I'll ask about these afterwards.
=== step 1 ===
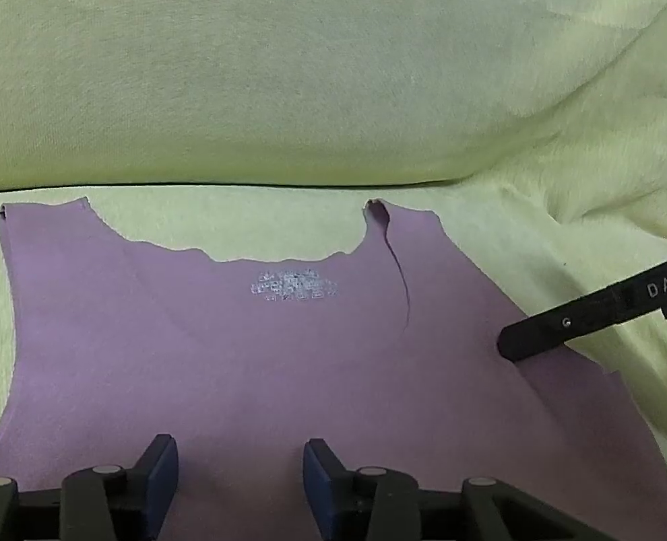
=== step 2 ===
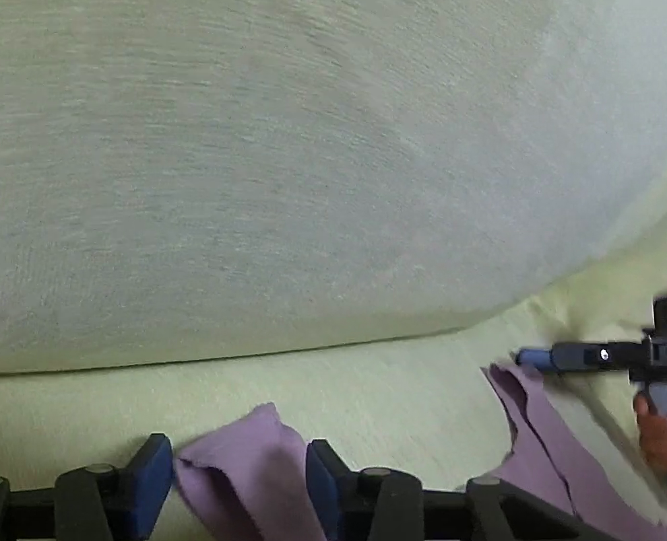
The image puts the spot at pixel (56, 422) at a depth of 0.125 meters.
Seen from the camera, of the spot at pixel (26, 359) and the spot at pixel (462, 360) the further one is the spot at pixel (462, 360).
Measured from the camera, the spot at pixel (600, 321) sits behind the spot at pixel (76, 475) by 0.414 meters.
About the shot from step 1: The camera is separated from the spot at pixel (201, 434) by 0.166 meters.
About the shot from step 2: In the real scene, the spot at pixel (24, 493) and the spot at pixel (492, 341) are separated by 0.317 meters, point to point.
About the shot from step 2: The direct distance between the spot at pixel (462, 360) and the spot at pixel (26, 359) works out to 0.242 meters.
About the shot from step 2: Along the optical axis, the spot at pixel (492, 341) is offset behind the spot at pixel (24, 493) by 0.264 meters.
